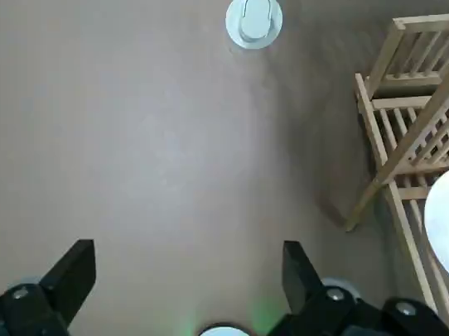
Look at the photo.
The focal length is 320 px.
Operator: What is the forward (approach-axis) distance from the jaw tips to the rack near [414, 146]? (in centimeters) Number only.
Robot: 23.2
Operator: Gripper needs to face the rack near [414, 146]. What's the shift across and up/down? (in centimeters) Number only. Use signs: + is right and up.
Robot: 25.1, 1.6
